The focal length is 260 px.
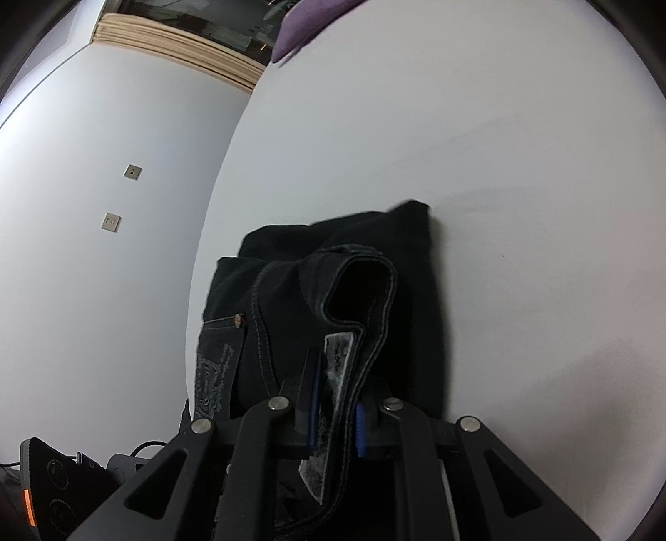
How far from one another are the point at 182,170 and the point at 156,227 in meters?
0.395

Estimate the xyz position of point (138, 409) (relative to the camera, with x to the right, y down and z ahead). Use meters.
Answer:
(-0.893, 0.579, 0.824)

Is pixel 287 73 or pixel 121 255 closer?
pixel 287 73

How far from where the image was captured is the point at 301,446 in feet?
0.215

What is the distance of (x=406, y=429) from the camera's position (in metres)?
0.066

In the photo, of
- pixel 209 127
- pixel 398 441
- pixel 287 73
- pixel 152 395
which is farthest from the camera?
pixel 209 127

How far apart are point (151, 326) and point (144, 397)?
346mm

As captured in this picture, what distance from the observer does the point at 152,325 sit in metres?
0.972

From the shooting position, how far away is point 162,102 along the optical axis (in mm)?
1108

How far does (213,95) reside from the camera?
4.623 ft

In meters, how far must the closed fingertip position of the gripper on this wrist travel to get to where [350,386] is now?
0.040

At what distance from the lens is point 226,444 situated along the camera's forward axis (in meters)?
0.061

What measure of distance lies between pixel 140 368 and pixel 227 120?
1.700m

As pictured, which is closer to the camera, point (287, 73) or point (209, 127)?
point (287, 73)

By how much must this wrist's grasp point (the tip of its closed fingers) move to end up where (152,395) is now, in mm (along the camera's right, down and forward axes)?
(-838, 484, 761)

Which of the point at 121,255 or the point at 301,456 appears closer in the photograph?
the point at 301,456

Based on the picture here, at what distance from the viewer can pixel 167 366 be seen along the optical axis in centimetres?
98.5

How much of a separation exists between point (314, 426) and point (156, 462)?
0.051m

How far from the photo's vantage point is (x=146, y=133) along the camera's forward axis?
103.3cm

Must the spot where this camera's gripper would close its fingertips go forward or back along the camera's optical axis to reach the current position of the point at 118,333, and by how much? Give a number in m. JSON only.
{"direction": "forward", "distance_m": 0.714}

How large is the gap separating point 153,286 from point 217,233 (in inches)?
34.00

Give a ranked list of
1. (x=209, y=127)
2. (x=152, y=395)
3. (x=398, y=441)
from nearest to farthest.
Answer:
(x=398, y=441)
(x=152, y=395)
(x=209, y=127)

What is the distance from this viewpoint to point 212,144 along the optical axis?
4.510 feet

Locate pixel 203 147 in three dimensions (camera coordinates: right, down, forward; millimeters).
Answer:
(-823, -871, 1326)

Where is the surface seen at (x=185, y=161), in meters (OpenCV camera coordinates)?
(-0.874, -0.733, 1.223)

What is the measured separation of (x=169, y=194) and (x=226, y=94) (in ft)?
3.536

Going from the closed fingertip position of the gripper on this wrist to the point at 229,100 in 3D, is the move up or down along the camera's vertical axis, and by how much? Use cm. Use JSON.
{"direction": "up", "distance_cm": 147.2}
